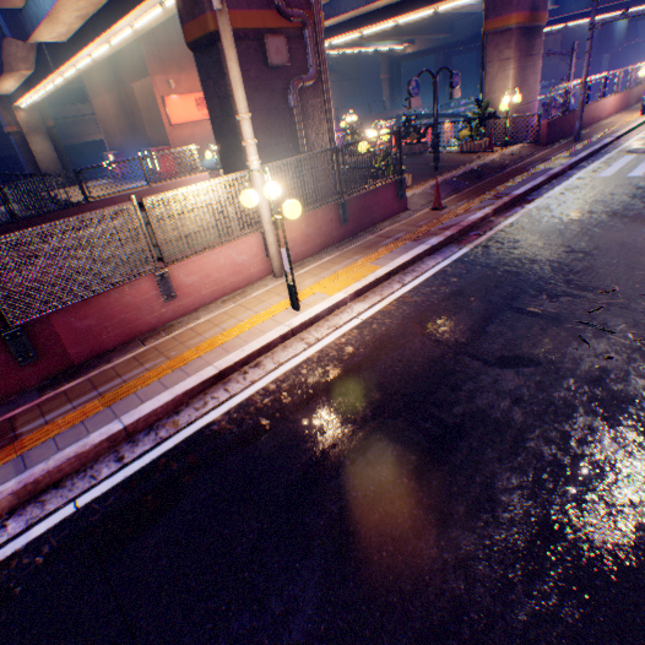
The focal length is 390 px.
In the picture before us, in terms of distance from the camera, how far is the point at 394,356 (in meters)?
5.72

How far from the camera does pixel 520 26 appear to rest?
15.7 m

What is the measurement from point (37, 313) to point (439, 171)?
1387 cm

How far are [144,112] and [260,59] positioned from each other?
20411mm

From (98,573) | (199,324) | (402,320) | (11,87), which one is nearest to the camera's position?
(98,573)

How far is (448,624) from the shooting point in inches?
113

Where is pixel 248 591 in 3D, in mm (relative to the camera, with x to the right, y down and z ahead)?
(-603, 2170, 3261)

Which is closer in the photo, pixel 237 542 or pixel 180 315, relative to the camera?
pixel 237 542

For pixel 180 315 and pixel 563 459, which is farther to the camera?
pixel 180 315

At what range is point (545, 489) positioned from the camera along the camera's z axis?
3641mm

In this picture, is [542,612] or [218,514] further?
[218,514]

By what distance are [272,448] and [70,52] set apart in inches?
778

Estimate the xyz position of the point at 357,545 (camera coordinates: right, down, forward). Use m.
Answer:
(0.30, 1.90, 3.46)

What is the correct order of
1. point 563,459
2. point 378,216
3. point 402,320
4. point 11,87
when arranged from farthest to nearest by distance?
point 11,87 > point 378,216 > point 402,320 > point 563,459

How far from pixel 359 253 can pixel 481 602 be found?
23.1 ft

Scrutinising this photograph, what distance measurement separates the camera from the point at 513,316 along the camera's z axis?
6.14 meters

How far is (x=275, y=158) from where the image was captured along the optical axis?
9495 mm

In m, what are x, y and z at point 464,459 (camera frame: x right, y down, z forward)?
(1.43, 1.37, 4.04)

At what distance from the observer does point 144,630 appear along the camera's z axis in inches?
123

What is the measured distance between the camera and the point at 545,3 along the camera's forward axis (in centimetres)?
1648

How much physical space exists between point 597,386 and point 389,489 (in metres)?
2.79

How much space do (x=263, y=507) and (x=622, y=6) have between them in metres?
52.7

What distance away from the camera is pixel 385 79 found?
54.3 m
